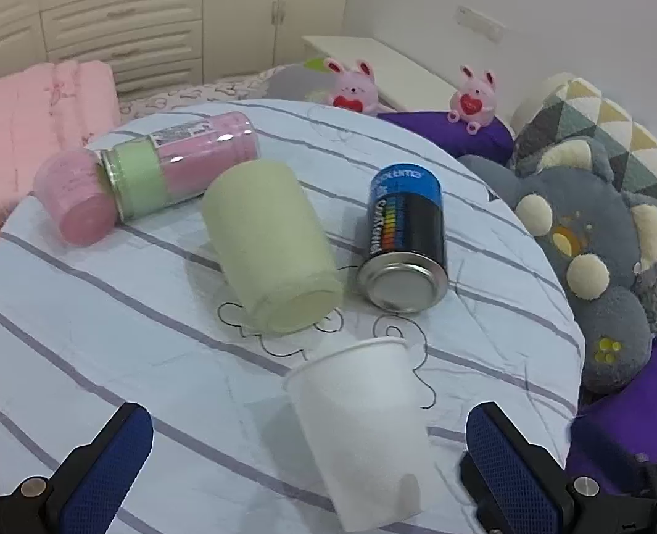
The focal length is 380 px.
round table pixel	<116, 358>
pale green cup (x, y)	<270, 248>
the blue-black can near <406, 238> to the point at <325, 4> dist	202.4 centimeters.
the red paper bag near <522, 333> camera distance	Not in this picture.
